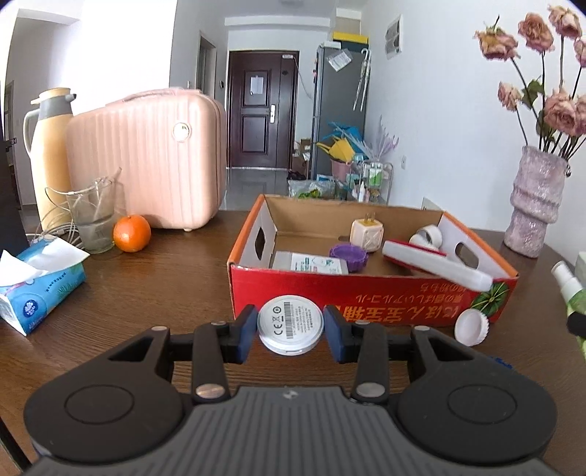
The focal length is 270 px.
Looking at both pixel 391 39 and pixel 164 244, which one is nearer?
pixel 164 244

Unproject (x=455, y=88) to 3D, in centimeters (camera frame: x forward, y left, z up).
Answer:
(103.7, -82.8, 79.0)

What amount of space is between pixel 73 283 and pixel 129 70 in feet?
9.35

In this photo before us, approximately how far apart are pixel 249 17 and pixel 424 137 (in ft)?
12.55

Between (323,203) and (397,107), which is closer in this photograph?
(323,203)

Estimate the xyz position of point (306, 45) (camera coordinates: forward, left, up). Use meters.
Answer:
(3.729, -0.251, 3.351)

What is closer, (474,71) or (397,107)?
(474,71)

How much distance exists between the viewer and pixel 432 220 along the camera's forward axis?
454 millimetres

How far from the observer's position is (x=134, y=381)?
0.185 feet

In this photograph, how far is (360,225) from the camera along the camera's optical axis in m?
0.41

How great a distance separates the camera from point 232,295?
0.852 ft

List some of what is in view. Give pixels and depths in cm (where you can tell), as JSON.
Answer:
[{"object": "grey flat pack", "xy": [311, 263], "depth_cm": 30.9}, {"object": "tissue pack", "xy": [40, 284]}, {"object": "white bottle cap", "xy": [471, 327], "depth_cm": 23.9}, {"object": "bench", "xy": [154, 289], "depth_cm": 31.6}, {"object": "purple lid", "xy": [348, 255]}, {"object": "red cardboard box", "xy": [330, 297], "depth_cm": 25.3}]

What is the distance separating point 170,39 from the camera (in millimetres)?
1915

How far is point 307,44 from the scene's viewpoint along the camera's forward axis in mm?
3728

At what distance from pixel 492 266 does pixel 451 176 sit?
42.72 inches

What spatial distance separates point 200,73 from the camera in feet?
10.30

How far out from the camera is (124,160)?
0.39 meters

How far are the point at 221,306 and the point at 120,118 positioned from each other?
350mm
